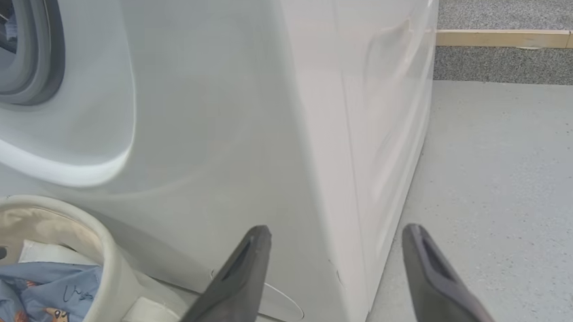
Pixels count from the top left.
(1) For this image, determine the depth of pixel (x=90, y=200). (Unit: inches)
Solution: About 13.0 inches
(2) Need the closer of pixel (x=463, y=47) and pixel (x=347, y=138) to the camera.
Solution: Pixel (x=347, y=138)
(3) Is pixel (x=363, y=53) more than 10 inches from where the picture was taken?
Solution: No
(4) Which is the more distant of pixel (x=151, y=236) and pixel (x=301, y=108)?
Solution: Pixel (x=151, y=236)
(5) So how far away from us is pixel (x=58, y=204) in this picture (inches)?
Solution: About 14.1 inches
